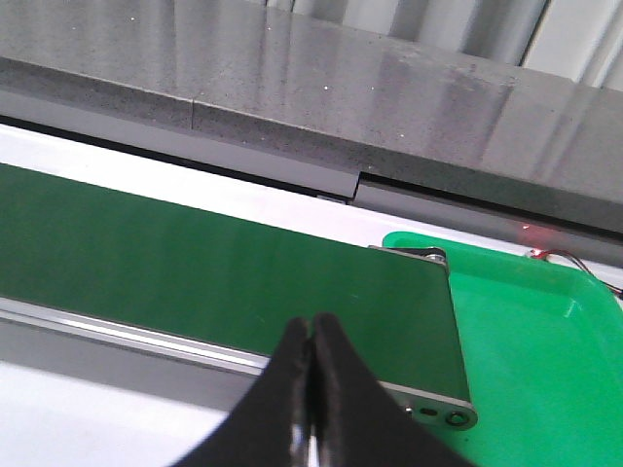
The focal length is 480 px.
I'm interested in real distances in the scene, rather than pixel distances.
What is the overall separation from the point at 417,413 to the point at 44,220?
12.88 inches

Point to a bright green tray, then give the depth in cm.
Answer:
[545,351], 48.4 cm

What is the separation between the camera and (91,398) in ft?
1.155

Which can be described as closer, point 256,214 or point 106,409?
point 106,409

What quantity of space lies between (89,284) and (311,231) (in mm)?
282

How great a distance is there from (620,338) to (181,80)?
1.925 ft

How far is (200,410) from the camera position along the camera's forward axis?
0.363 meters

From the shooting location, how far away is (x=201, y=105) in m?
0.587

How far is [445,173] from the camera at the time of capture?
1.940 feet

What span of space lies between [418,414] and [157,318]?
0.192m

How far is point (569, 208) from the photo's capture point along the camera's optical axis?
593 millimetres

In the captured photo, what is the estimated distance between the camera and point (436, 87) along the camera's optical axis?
0.840m

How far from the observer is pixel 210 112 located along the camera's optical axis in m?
0.590

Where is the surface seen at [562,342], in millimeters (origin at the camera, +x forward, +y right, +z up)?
(500, 262, -125)

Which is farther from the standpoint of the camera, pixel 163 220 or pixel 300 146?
pixel 300 146

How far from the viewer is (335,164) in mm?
609

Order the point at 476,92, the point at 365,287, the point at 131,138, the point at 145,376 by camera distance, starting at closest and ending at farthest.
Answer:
the point at 145,376, the point at 365,287, the point at 131,138, the point at 476,92

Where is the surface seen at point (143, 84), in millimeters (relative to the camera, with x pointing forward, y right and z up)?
(598, -204, 171)
